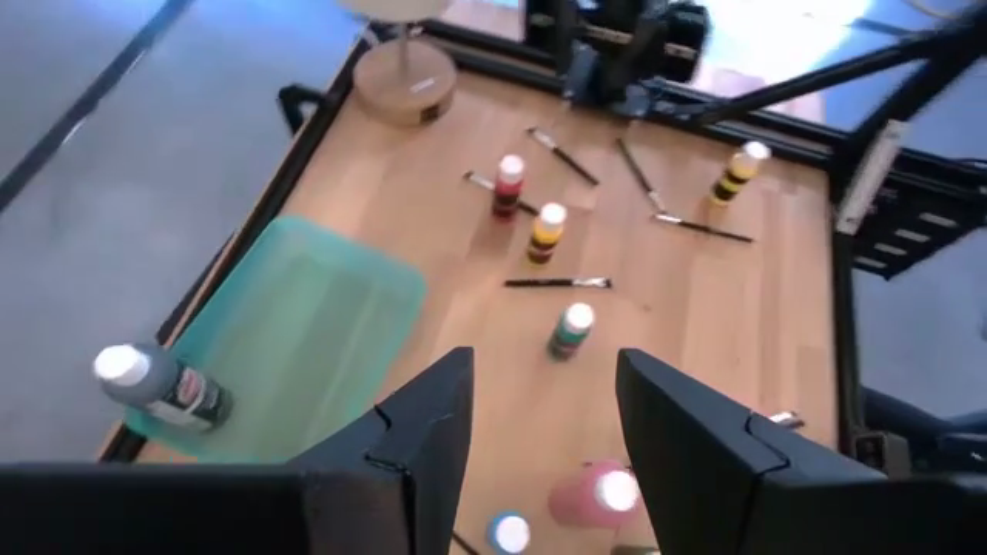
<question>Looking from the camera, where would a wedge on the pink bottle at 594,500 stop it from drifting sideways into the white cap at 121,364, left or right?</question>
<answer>left</answer>
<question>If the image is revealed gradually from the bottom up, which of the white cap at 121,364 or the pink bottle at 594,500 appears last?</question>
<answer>the white cap</answer>
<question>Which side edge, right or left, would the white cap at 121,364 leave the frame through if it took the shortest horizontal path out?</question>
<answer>left</answer>
